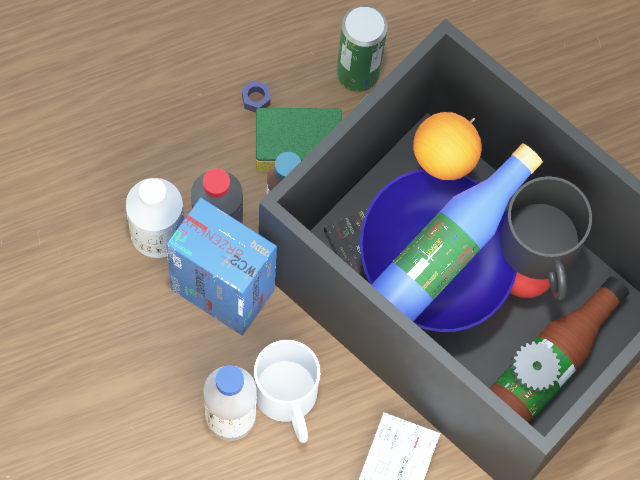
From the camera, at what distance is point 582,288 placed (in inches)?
85.26

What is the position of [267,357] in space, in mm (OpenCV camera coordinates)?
(-59, 133, 2076)

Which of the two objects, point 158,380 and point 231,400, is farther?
point 158,380

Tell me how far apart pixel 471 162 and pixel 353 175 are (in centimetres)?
18.7

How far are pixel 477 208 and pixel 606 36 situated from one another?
428mm

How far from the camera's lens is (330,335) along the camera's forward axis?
2137mm

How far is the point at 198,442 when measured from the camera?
208.8 centimetres

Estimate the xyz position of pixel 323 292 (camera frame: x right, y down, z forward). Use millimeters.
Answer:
(4, 58, 2029)

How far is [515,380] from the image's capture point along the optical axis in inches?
80.86

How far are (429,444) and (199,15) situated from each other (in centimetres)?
60.8

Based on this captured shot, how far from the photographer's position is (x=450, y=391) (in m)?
1.954

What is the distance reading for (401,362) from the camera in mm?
2009

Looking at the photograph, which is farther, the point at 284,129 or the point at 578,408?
the point at 284,129

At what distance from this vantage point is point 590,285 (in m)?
2.167

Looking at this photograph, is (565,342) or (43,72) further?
(43,72)

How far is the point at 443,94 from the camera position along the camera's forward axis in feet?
7.080

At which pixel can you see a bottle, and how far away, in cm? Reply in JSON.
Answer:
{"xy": [230, 402], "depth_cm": 196.9}

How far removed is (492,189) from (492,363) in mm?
250

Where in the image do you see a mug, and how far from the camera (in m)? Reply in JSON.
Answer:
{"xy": [546, 230], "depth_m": 2.069}
